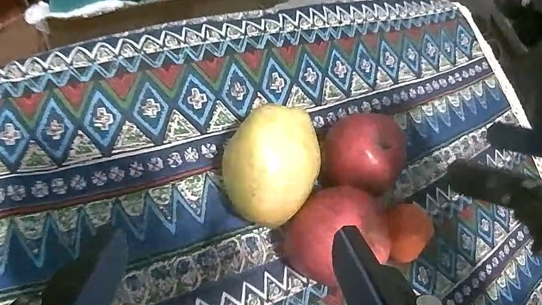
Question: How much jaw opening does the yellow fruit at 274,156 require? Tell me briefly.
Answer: Around 63 mm, I'd say.

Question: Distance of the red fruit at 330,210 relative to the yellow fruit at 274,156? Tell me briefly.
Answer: About 51 mm, straight-line.

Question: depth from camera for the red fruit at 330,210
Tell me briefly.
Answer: 222 mm or so.

